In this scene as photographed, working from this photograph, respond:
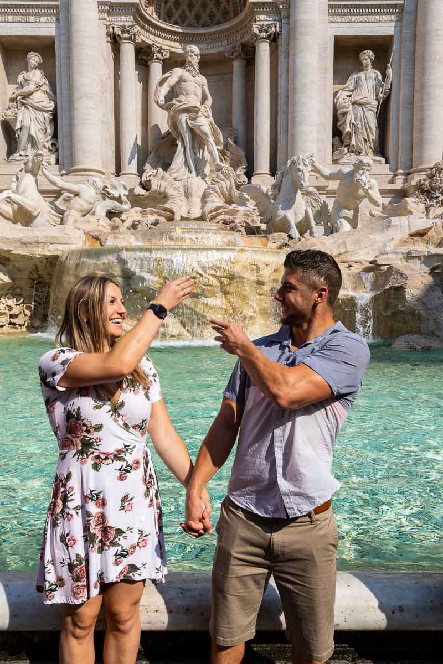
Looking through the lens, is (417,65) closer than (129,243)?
No

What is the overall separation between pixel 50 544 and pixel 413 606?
1.11 metres

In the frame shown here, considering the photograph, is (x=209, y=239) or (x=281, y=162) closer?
(x=209, y=239)

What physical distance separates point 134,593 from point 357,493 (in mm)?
1810

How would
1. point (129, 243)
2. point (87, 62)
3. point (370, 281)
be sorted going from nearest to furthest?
point (370, 281)
point (129, 243)
point (87, 62)

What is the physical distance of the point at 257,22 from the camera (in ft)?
49.9

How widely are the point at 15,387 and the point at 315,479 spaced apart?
15.0ft

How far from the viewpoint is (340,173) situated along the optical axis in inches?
446

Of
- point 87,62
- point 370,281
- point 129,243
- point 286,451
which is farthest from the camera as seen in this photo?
point 87,62

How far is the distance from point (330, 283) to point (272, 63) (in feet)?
54.4

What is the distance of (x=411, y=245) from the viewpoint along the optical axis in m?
9.56

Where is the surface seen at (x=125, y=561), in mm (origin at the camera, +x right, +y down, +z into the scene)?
(-257, 618, 1436)

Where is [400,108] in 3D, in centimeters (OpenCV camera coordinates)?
(521, -653, 1555)

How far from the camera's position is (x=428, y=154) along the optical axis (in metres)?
14.9

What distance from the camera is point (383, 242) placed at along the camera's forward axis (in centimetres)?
977

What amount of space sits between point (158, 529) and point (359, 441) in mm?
2555

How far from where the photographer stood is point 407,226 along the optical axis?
9.99m

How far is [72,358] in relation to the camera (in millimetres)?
1459

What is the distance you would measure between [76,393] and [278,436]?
57 cm

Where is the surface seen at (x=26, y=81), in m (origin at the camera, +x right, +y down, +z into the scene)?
(-5.71, -7.35, 15.59)

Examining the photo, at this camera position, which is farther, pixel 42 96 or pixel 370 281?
pixel 42 96

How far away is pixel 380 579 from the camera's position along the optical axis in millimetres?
1720

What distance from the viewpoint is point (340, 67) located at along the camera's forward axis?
53.8 feet
